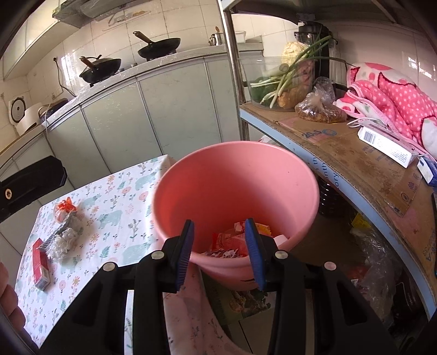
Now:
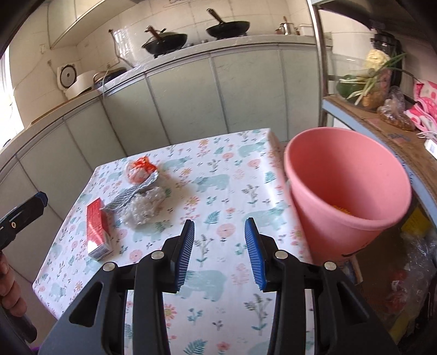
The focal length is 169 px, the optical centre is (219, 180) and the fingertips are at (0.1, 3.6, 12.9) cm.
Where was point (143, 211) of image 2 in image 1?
[60, 249]
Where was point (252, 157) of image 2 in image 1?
[144, 189]
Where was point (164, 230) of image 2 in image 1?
[77, 264]
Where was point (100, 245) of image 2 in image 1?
[40, 278]
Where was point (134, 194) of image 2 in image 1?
[55, 234]
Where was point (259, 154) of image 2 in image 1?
[149, 185]
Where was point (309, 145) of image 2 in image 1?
[200, 166]
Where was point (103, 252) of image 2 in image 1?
[44, 283]
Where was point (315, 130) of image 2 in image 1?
[206, 150]
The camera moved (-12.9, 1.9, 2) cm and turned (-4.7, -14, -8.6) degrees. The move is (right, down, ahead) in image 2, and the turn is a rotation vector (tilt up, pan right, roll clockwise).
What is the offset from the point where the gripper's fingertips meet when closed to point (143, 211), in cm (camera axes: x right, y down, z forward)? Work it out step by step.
Match in image 1: (60, 249)
Lens distortion: too large to triangulate
Depth by eye ≈ 22.3 cm
Right of the camera ≈ -11.0 cm
Down from the camera ≈ 4.6 cm
From the fingertips = (right, down, depth) − fingertips = (-11.0, 4.6, 22.3) − (0.1, 3.6, 12.9) = (-11.1, 1.0, 9.4) cm
Between the fingers? no
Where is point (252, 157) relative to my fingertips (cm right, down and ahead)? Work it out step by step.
Match in image 1: (144, 189)
Lens distortion: too large to triangulate
Depth by eye ≈ 30.9 cm
Right of the camera ≈ 6.3 cm
Down from the camera ≈ -4.3 cm
From the fingertips = (right, down, depth) − fingertips = (6.3, -4.3, 30.9) − (0.1, 3.6, 12.9) = (6.2, -7.9, 18.0) cm
Between the fingers? no
